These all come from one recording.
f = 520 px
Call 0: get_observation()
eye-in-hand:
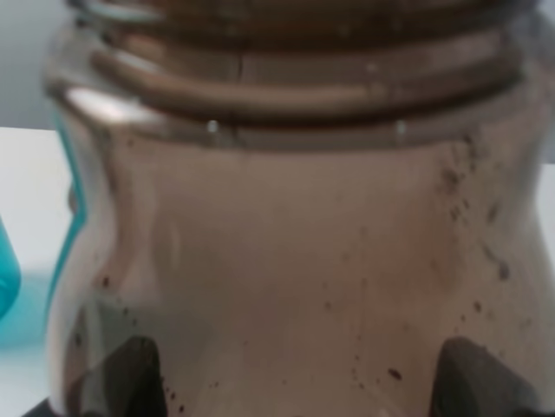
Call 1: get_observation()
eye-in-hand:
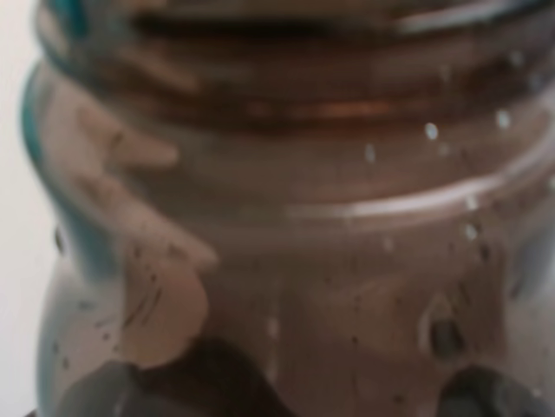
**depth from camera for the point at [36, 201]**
23.1 cm

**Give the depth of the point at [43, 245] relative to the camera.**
22.7 cm

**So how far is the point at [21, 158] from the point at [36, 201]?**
2.0 cm

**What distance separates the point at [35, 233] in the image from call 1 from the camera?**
22.6 cm

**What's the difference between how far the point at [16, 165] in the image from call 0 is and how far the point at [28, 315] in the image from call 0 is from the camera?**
11.4 cm

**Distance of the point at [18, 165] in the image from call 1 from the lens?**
23.0 cm

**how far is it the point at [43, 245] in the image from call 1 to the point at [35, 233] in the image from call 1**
0.6 cm

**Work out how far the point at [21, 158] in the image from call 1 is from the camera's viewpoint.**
23.2 cm

